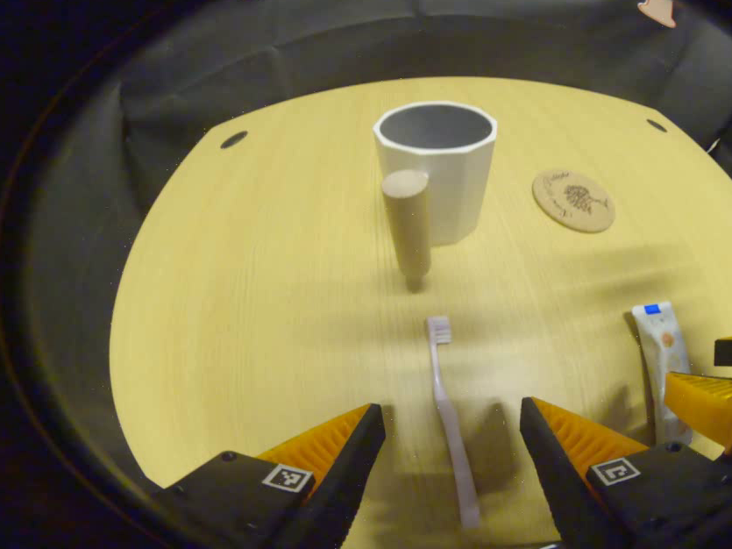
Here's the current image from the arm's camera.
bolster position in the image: bolster not visible
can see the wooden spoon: no
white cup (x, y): column 437, row 167
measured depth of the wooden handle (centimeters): 14
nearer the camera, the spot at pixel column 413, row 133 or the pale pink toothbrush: pale pink toothbrush
